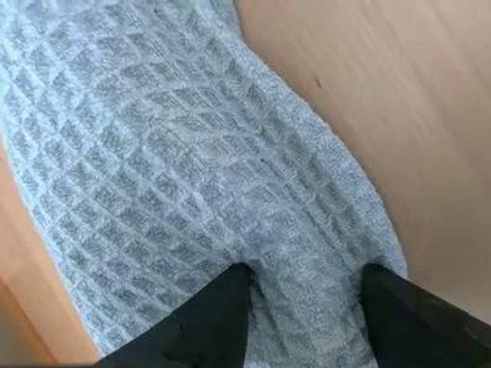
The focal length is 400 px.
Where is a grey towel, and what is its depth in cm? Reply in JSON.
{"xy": [185, 171], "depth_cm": 9.8}
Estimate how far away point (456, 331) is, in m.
0.07
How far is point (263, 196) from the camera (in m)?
0.10
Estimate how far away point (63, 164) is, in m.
0.11
